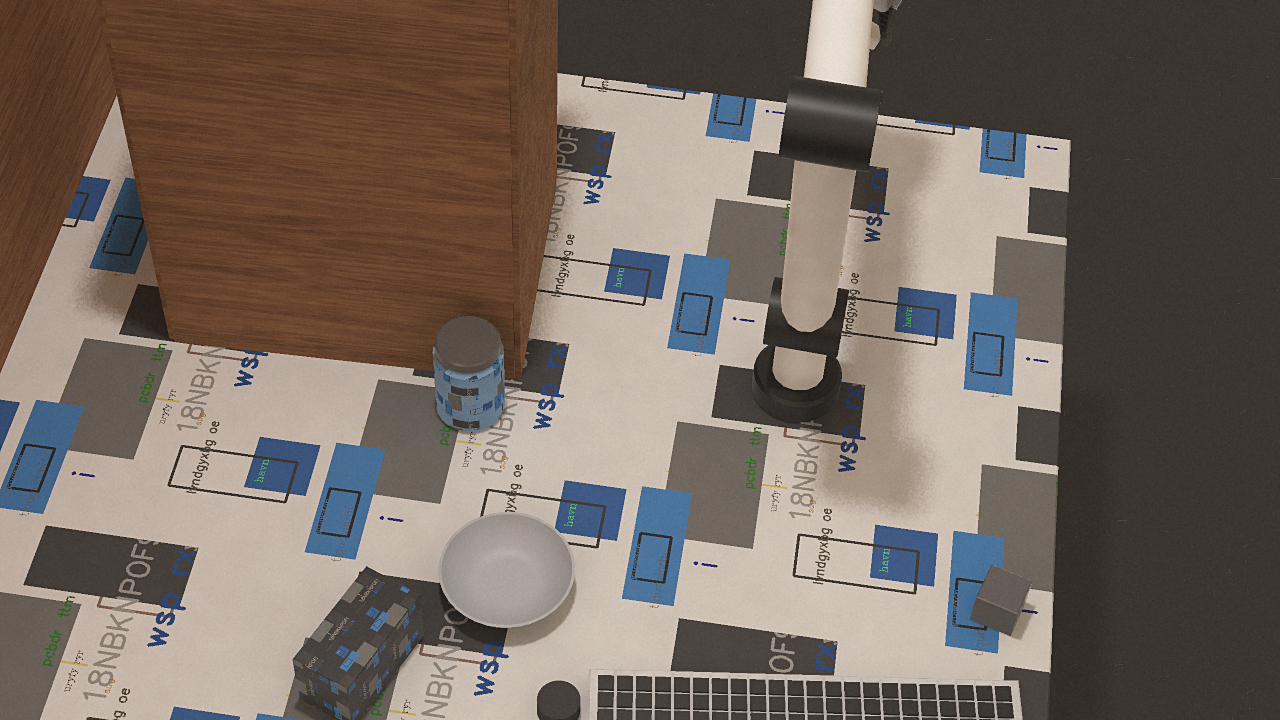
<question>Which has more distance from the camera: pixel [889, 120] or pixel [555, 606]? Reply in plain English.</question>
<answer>Pixel [889, 120] lies farther out.</answer>
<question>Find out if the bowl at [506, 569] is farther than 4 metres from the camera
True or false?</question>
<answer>False.</answer>
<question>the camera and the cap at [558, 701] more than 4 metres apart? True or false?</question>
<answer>False.</answer>
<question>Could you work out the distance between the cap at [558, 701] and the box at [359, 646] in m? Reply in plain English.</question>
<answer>Straight line: 0.20 metres.</answer>
